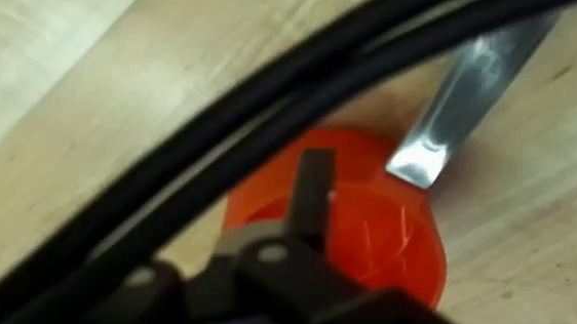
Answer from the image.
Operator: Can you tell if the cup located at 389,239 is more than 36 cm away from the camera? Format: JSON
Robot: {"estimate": false}
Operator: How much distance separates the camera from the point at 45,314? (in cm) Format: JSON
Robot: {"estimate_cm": 10.7}
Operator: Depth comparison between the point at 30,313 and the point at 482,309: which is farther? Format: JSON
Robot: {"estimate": "point at 482,309"}
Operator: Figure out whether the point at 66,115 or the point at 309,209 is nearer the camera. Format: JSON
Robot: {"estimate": "point at 309,209"}
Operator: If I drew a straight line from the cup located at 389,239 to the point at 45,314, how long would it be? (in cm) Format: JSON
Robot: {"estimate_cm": 10.1}
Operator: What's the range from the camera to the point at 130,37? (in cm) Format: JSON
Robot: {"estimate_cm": 20.6}
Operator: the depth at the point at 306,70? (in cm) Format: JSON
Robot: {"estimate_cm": 10.6}
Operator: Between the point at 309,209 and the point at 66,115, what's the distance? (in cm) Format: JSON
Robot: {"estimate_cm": 12.0}
